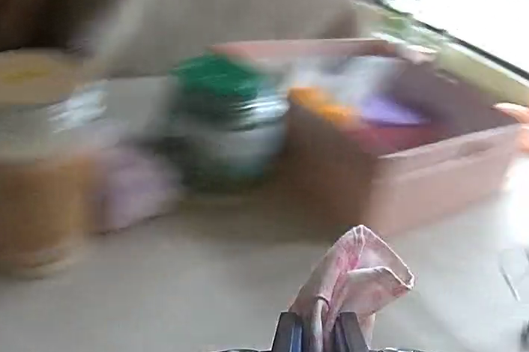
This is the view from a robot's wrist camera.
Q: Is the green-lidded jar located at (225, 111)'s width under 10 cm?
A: Yes
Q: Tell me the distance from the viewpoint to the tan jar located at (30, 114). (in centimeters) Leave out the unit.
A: 22.2
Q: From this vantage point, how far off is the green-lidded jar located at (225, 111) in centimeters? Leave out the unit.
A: 32.6
